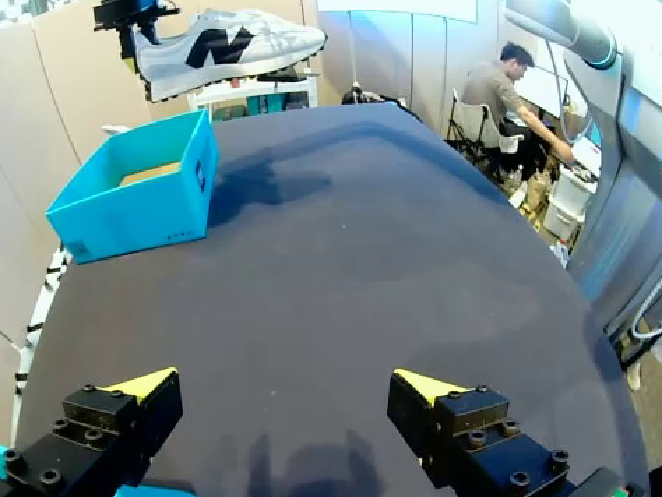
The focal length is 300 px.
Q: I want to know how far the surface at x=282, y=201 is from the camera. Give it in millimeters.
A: 566
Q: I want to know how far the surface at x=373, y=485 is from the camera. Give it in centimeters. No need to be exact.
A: 23
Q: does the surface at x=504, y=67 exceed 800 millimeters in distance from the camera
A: yes
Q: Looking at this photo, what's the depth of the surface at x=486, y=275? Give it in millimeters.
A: 426
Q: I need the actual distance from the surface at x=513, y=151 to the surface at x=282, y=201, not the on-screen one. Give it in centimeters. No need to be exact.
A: 207
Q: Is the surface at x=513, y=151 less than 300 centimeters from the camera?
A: yes
